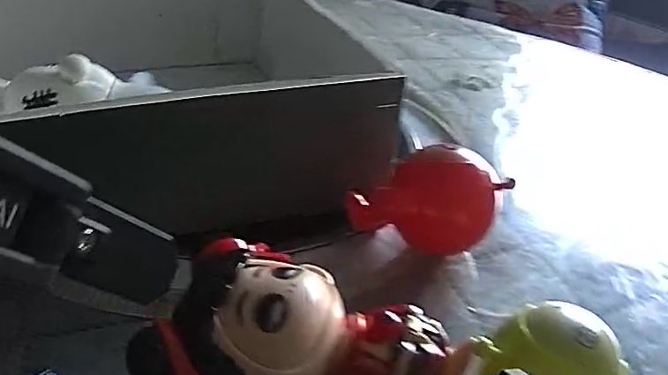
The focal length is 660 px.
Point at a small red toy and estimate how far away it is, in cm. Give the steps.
Location: (439, 196)
Endpoints: (411, 246), (445, 145)
Span in the image = sqrt((445 - 411)**2 + (246 - 145)**2) = 107 px
Physical span ~ 4.4 cm
Depth = focal length * physical span / span in the image = 660 * 4.4 / 107 = 27.1 cm
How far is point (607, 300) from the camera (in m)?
0.266
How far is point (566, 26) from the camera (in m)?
1.413
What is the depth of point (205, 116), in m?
0.254
